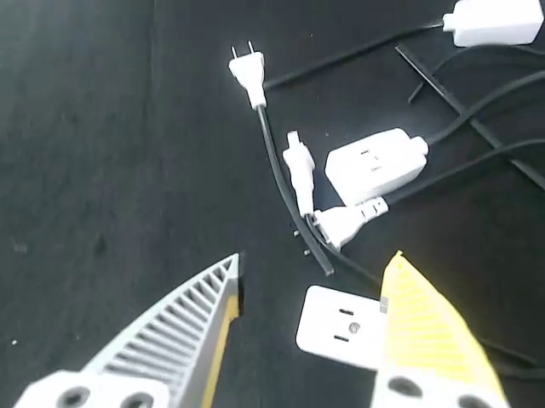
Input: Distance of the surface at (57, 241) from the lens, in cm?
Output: Maybe 22.1 cm.
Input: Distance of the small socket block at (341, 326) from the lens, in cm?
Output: Maybe 16.9 cm.
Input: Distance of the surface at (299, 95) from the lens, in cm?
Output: Maybe 25.1 cm.
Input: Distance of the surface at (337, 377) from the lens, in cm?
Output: Maybe 17.6 cm.
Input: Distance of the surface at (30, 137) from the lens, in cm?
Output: Maybe 25.9 cm.
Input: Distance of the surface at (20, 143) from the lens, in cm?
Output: Maybe 25.7 cm.
